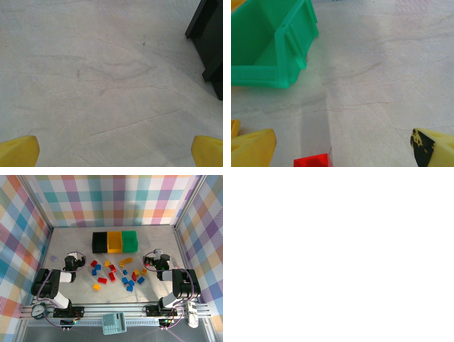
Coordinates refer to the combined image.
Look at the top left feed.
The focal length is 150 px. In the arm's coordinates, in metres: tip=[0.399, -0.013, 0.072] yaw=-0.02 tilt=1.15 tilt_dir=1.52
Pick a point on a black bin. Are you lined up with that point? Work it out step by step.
Black bin: pixel (221, 51)
Going straight down, the gripper lands at: (111, 166)
Gap right in the image: about 0.119 m
Gap up in the image: about 0.103 m
Image right, in the arm's axes = (cos(yaw), sin(yaw)) = (cos(-0.02), sin(-0.02)) = (1.000, -0.020)
Image up, in the arm's axes = (-sin(yaw), cos(yaw)) = (0.020, 1.000)
Move = gap right * image right + gap up * image up = 0.119 * (1.000, -0.020) + 0.103 * (0.020, 1.000) = (0.121, 0.101) m
New position = tip + move = (0.399, -0.013) + (0.121, 0.101) = (0.520, 0.088) m
Length of the move = sqrt(0.121^2 + 0.101^2) = 0.158 m
Lined up (within 0.02 m)? 0.158 >= 0.02, so no
